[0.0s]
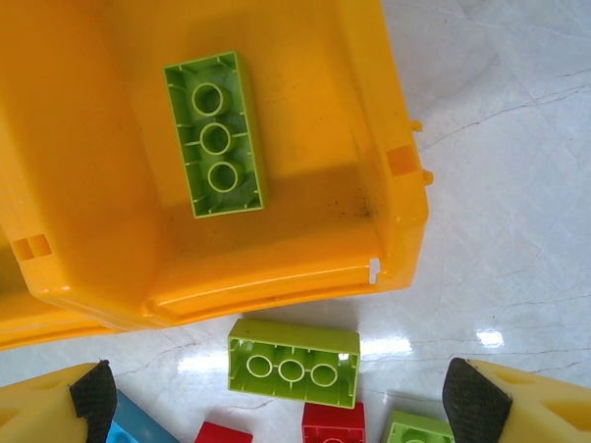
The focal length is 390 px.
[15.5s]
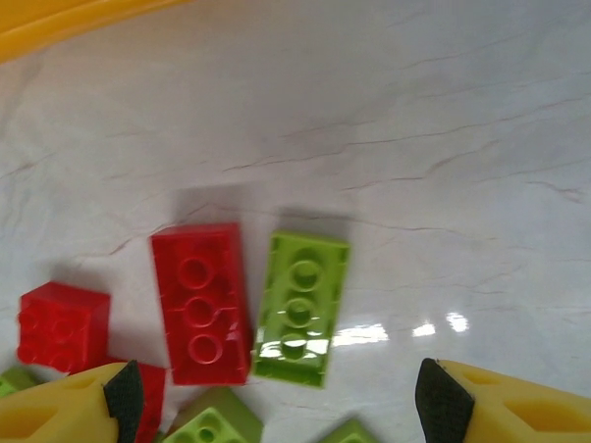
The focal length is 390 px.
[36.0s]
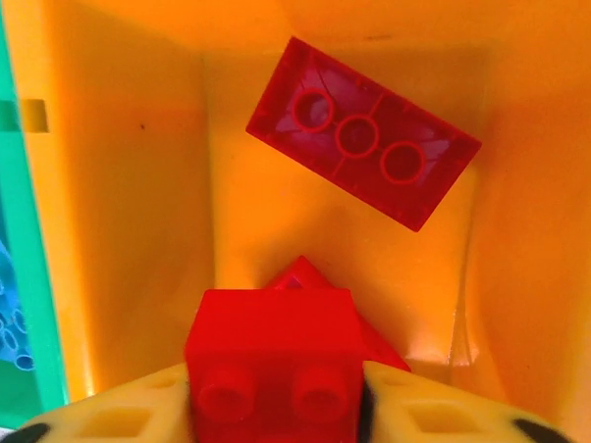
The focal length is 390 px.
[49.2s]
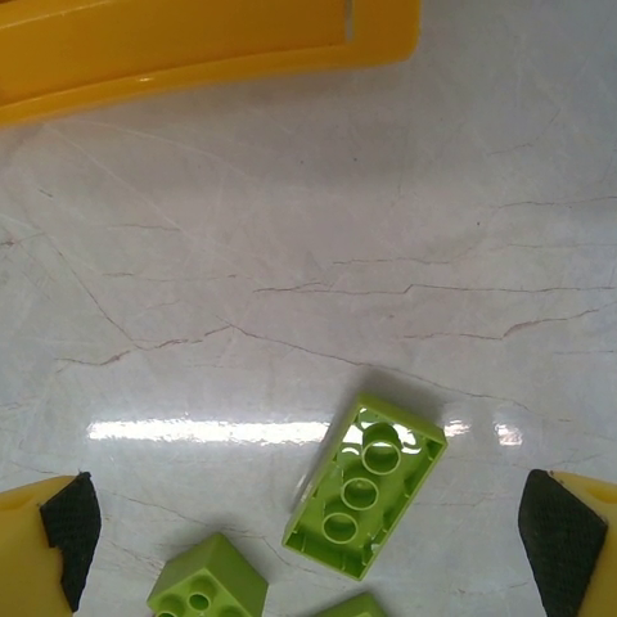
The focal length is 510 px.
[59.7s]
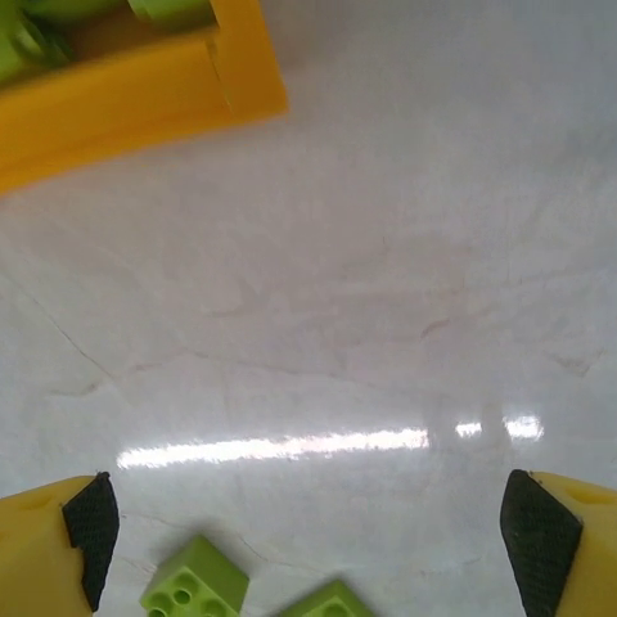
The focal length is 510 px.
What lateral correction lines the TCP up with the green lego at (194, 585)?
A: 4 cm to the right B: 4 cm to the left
B
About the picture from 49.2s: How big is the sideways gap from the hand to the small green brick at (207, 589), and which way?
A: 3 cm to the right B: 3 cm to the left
B
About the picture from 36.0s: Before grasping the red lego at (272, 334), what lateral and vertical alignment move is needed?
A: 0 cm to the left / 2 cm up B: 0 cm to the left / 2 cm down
A
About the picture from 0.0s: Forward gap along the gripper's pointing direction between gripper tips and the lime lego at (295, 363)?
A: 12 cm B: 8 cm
B
